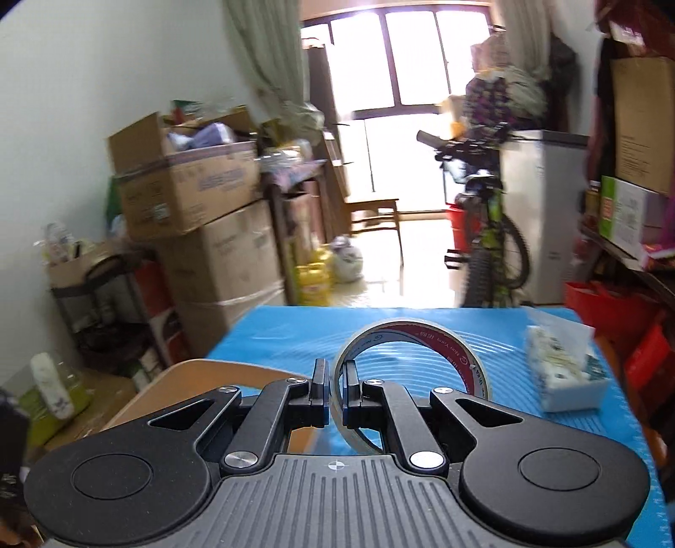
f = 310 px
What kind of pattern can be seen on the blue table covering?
It has a pattern of pale, curved, wavy lines.
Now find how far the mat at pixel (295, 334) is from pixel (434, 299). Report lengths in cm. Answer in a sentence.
The straight-line distance between pixel (434, 299) and the mat at pixel (295, 334) is 113.0cm.
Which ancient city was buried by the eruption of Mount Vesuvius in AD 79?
Pompeii was buried by that eruption, along with nearby towns such as Herculaneum.
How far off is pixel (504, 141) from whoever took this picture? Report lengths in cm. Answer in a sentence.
The distance between the lens and pixel (504, 141) is 112.6cm.
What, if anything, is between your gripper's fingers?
The rim of a roll of tape is between my gripper's fingers.
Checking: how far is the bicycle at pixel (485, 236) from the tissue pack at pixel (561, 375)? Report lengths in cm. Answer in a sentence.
The actual distance between the bicycle at pixel (485, 236) and the tissue pack at pixel (561, 375) is close to 70.4cm.
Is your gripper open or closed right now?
Nearly closed
